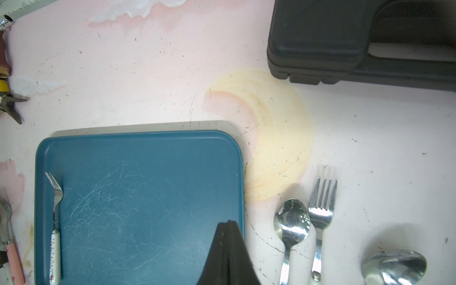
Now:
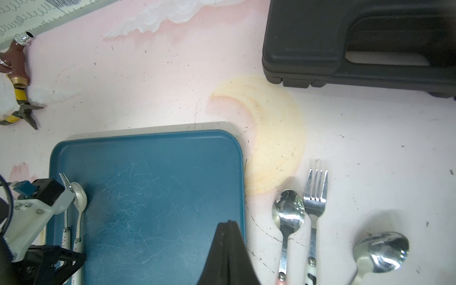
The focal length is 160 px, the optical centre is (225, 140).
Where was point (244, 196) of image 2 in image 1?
[244, 203]
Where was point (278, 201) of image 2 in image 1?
[280, 212]
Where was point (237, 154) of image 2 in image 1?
[236, 158]
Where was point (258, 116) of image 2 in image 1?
[260, 115]
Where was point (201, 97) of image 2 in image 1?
[197, 92]
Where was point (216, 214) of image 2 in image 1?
[213, 220]
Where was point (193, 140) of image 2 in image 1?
[188, 140]
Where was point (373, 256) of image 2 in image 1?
[384, 273]
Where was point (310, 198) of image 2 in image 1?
[316, 208]
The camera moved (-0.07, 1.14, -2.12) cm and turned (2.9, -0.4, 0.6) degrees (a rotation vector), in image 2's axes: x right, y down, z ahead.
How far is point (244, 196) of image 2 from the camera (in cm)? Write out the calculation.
Match in image 1: (244, 203)
Lens distortion: small
With the camera's turn undone = (244, 203) rotated by (-2.9, 0.4, -0.6) degrees = (246, 212)
Parallax in y = 212 - 196 = 16 px
Pixels from centre = 212 - 140 = 72 px
Depth = (focal length · move down - pixels from centre · move ahead) / parallax = (160 · 1.14 - 72 · (-2.12)) / 16 = (182.4 - (-152.64)) / 16 = 335.04 / 16 = 20.9 cm
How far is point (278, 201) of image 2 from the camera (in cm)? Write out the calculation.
Match in image 1: (280, 212)
Lens distortion: small, but non-square pixels can throw off triangulation
Depth by eye ≈ 18.4 cm
